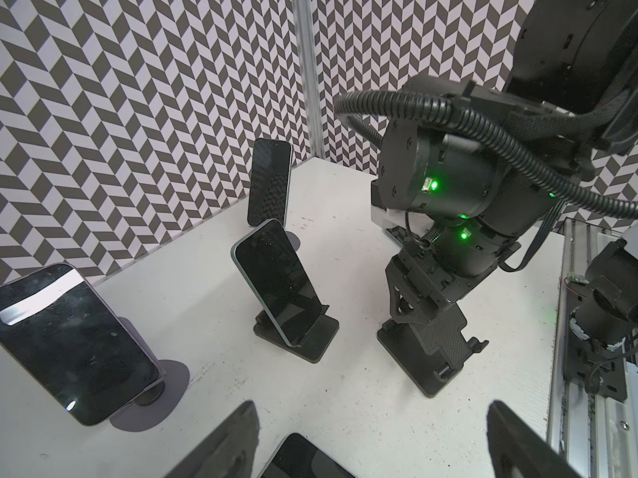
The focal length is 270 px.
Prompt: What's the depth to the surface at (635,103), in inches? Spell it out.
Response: four inches

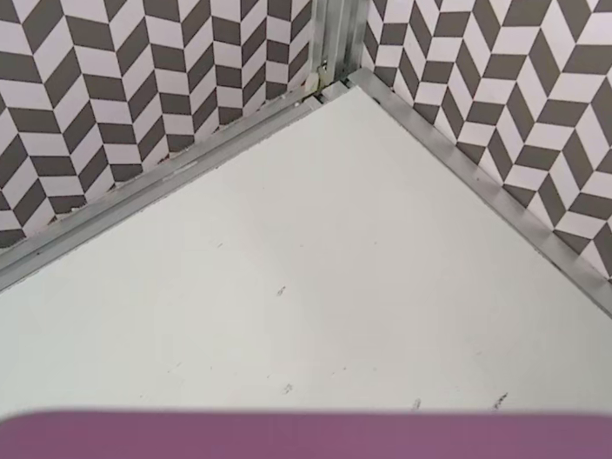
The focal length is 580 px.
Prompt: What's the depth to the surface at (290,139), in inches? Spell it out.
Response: eighteen inches

